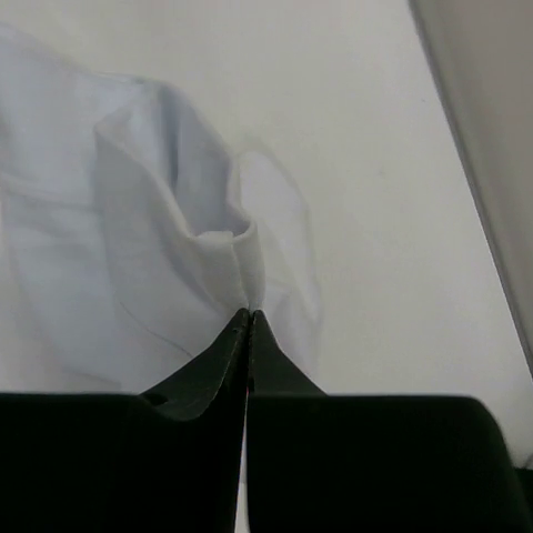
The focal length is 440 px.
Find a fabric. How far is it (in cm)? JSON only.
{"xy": [142, 235], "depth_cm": 26.6}
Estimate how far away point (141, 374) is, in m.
0.286
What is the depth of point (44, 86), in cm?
25.3
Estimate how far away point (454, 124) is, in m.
0.439
